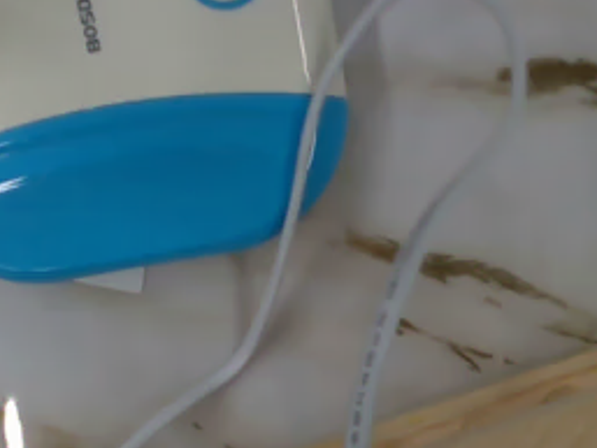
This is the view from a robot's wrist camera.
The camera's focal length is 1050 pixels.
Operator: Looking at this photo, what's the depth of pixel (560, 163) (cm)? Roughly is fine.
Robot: 35cm
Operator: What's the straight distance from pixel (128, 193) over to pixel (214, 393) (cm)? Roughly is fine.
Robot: 8cm
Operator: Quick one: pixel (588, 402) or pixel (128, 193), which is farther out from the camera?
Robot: pixel (128, 193)
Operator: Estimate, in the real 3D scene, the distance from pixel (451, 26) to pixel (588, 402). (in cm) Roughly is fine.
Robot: 14cm
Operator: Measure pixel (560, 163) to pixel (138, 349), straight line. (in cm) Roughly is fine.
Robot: 16cm
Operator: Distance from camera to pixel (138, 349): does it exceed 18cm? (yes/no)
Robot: yes
